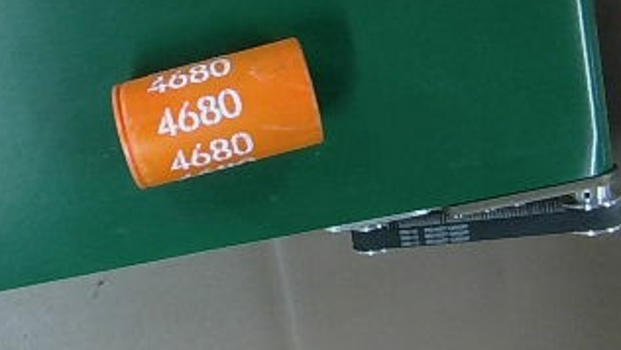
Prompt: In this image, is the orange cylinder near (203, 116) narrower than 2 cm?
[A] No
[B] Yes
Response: A

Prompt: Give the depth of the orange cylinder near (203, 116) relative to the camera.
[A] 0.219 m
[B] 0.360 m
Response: B

